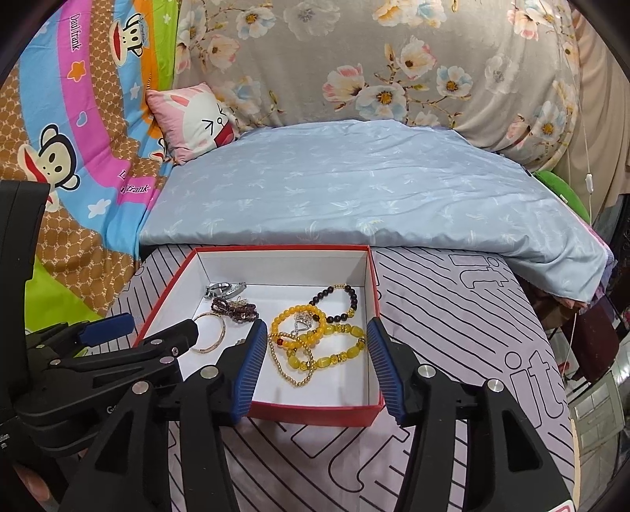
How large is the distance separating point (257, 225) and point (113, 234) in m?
0.340

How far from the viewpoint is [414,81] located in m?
0.738

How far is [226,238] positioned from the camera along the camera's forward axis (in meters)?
0.386

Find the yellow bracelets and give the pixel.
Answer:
(315,339)

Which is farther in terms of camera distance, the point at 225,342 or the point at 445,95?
the point at 445,95

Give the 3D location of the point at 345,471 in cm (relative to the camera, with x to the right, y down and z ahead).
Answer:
(2.5, 17.6, 15.2)

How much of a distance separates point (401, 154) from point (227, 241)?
58.0 centimetres

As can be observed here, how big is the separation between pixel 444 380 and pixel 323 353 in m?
0.188

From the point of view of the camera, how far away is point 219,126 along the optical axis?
84.6 cm

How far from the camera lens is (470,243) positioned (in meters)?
0.342

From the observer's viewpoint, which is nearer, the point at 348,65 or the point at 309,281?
the point at 309,281

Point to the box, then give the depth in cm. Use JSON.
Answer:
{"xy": [315, 414], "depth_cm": 15.3}

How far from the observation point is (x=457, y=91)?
71.2 centimetres

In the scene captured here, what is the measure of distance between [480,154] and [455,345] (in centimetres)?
90.4

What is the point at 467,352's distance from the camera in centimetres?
22.2

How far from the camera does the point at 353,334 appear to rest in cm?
25.8

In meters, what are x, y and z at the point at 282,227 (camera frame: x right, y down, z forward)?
(-0.052, -0.058, 0.375)

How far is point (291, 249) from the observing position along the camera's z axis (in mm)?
290

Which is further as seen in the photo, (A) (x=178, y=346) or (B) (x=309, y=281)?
(B) (x=309, y=281)
